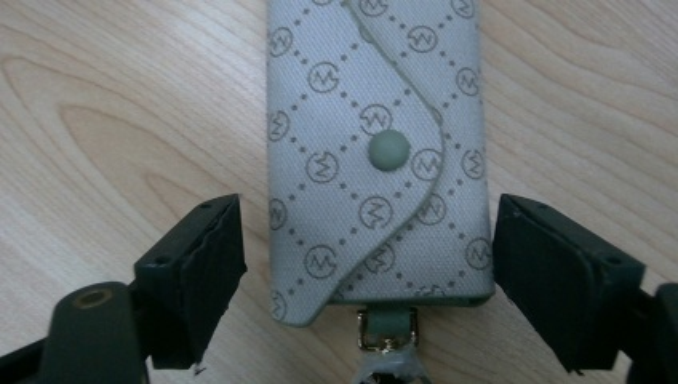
Let me know the depth of the point at (627, 93).
A. 11.4 centimetres
B. 22.9 centimetres

A

How far does the point at (525, 221) lie from the point of view of this shot?
A. 4.5 centimetres
B. 12.4 centimetres
C. 7.5 centimetres

C

So how far is the point at (627, 93) from the point at (352, 229)?
A. 10.6 centimetres
B. 19.5 centimetres

A

camera to the point at (27, 157) distance pls
A. 11.8 centimetres
B. 5.6 centimetres

A

